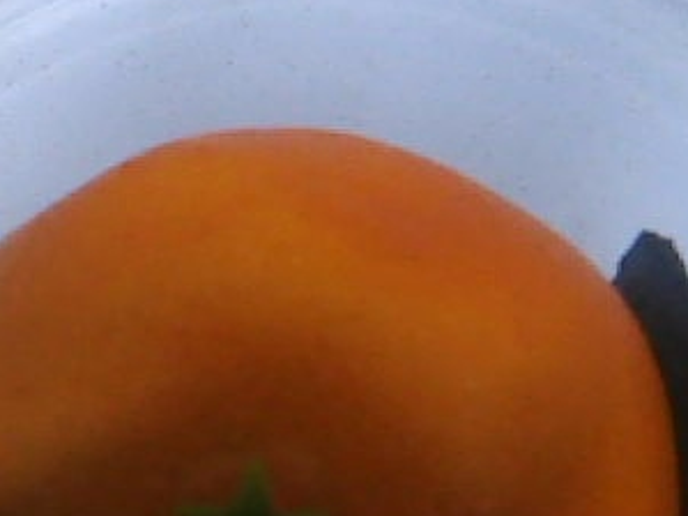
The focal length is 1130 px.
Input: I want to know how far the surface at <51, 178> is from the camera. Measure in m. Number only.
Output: 0.171
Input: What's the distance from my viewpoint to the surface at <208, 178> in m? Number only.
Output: 0.096
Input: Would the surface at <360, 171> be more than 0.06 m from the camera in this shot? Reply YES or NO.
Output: YES
